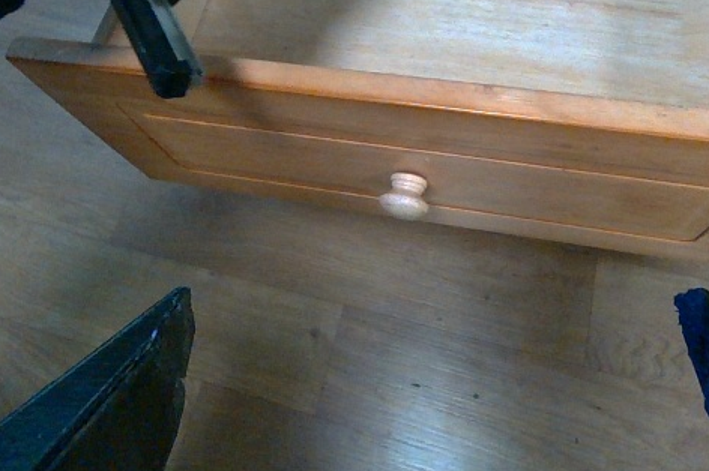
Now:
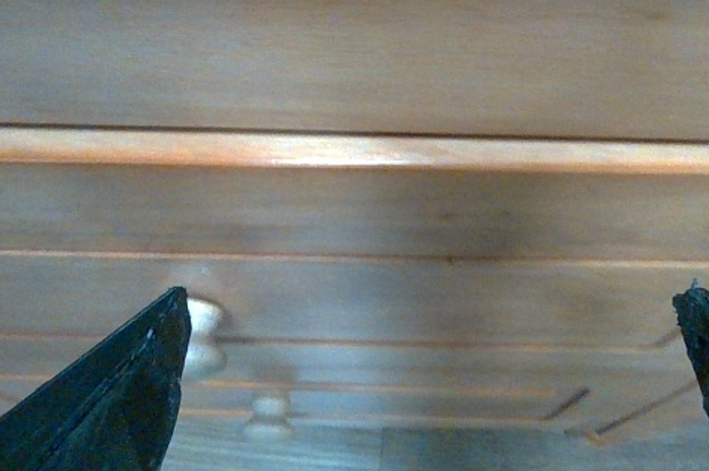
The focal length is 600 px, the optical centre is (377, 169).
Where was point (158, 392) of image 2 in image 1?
on the gripper
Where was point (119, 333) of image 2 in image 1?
on the gripper
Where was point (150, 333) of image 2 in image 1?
on the gripper
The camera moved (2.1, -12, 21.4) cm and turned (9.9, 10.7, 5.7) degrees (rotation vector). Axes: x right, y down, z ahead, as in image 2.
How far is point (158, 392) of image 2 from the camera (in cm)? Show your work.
In image 1: it moves with the camera, so can't triangulate
Depth by eye ≈ 8.7 cm
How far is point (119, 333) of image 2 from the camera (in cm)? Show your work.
In image 1: it moves with the camera, so can't triangulate
Depth by eye ≈ 8.6 cm
